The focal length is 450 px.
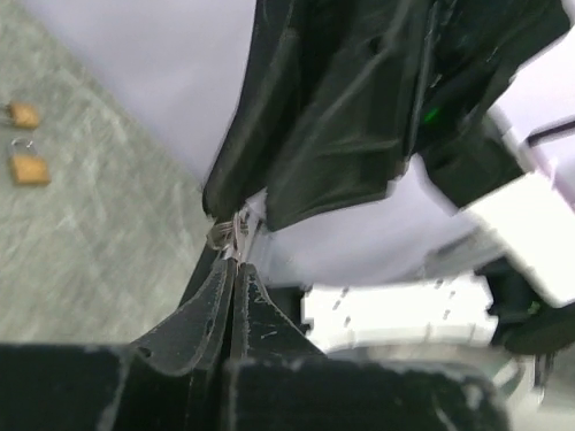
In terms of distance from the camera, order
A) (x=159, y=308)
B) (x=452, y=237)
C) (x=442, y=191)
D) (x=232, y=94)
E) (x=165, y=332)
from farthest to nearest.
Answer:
(x=452, y=237), (x=232, y=94), (x=159, y=308), (x=442, y=191), (x=165, y=332)

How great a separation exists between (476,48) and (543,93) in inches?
18.59

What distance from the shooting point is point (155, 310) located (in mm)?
533

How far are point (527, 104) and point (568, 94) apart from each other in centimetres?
5.1

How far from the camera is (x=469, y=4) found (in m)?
0.235

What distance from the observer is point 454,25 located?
0.241m

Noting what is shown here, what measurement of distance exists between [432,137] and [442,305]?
0.773ft

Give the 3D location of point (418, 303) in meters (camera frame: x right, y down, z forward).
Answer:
(0.133, 0.091, 0.470)

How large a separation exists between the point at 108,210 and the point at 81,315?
0.473 feet

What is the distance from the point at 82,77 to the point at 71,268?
0.297m

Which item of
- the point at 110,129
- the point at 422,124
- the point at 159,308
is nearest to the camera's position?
the point at 422,124

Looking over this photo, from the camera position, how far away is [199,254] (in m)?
0.646

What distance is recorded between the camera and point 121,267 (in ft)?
1.711

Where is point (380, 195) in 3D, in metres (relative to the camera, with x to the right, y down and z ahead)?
(0.040, -0.008, 0.199)

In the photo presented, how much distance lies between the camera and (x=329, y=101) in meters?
0.163

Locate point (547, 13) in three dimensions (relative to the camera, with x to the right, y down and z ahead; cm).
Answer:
(13.3, -10.4, 23.8)

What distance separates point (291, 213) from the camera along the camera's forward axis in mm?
157

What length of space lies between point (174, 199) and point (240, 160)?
510mm

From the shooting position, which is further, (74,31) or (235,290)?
(74,31)

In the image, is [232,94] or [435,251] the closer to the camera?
[232,94]

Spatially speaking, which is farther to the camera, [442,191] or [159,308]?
[159,308]

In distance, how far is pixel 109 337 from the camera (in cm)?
46.7

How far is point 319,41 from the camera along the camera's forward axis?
19.9 cm
